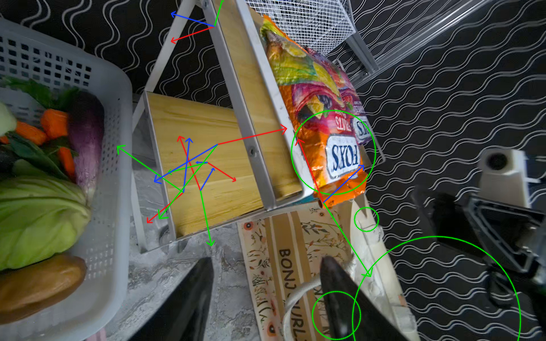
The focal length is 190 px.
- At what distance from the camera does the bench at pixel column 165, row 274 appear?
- Estimated at 0.347 metres.
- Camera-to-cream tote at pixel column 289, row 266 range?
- I'd say 0.400 metres.
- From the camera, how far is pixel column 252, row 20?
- It's roughly 0.149 metres from the lens.
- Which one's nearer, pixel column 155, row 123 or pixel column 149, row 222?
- The closer one is pixel column 155, row 123.
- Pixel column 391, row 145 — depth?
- 0.670 metres.
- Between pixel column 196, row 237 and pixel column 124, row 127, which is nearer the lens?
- Pixel column 124, row 127 sits closer.
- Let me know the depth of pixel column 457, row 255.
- 0.558 metres.
